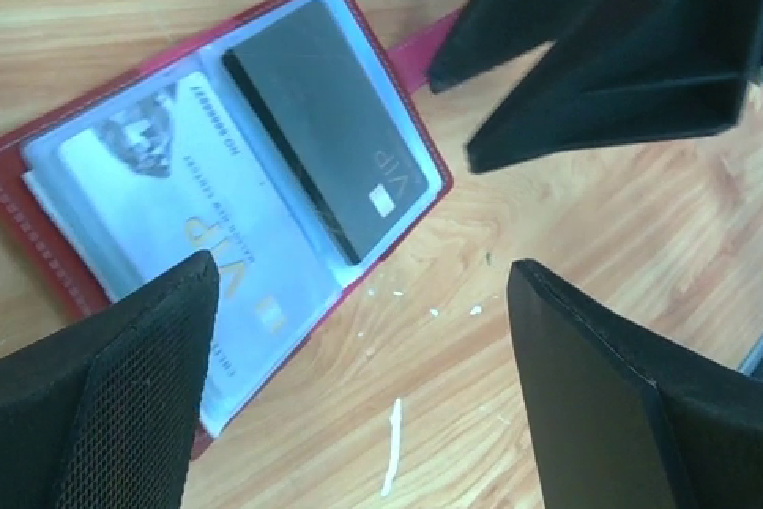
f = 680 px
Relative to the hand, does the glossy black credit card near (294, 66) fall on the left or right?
left
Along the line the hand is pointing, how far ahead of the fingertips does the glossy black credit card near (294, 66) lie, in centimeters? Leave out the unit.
10.1
